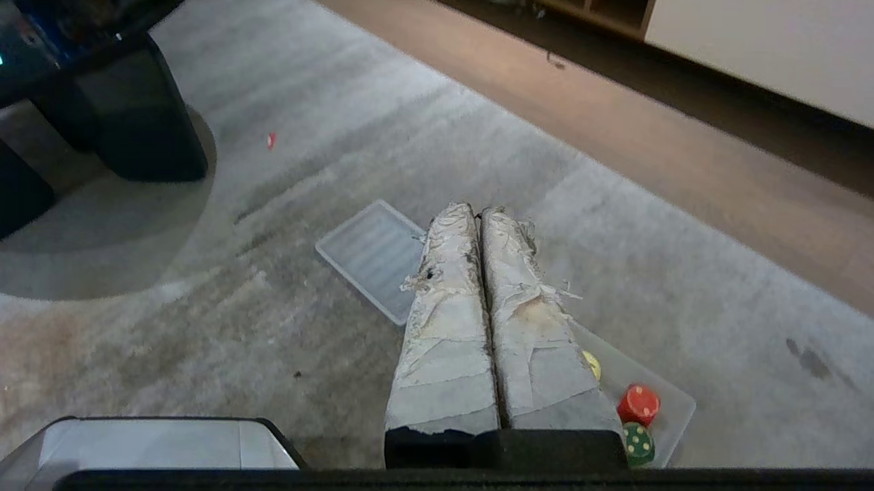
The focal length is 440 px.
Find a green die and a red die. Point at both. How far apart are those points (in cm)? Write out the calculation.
Green die: pixel (638, 438), depth ≈ 60.5 cm
Red die: pixel (638, 404), depth ≈ 63.5 cm
Gap across the image ≈ 3.9 cm
Depth gap = 63.5 - 60.5 = 3.0 cm
Straight-line distance = √(gap across the image² + depth gap²) = √(3.9² + 3.0²) = 4.9 cm
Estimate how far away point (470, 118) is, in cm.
115.0
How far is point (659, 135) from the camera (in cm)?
107.6
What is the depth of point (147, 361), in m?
0.779
